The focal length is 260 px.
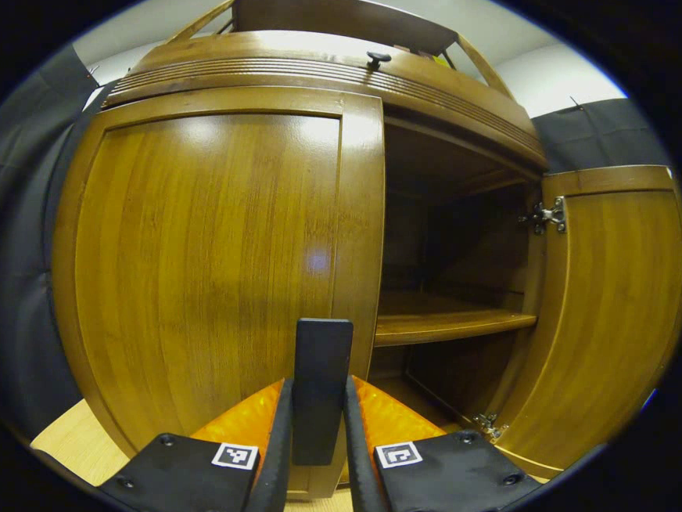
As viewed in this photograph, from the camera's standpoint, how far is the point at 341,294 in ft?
0.55

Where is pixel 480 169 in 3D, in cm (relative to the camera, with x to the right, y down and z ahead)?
(19.0, -13.2, 28.1)

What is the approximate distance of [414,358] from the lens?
55.6 cm

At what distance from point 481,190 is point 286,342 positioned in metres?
0.40

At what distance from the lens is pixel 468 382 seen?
1.164 feet

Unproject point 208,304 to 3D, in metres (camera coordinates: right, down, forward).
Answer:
(-0.088, 0.036, 0.148)

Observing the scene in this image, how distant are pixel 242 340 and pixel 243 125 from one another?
0.580 feet

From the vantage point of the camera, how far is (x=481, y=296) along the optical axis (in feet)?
1.23

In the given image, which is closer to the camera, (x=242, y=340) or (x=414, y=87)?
(x=242, y=340)

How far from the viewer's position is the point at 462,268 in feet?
1.44

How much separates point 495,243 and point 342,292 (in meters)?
0.32

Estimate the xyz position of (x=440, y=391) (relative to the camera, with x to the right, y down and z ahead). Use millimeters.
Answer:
(217, 311, 421)

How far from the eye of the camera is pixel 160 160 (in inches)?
5.32

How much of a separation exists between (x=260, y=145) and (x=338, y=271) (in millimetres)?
116

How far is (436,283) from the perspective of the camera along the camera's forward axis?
20.25 inches

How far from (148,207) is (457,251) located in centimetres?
48.6

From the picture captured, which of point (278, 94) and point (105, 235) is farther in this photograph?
point (278, 94)

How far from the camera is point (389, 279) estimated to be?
563mm

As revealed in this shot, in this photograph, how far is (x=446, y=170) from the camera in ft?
1.03

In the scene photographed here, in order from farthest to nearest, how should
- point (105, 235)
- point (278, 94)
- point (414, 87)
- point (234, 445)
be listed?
point (414, 87), point (278, 94), point (105, 235), point (234, 445)

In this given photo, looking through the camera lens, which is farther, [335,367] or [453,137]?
[453,137]

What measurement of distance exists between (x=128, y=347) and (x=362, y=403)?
0.17m

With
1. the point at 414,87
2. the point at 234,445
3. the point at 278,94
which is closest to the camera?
the point at 234,445
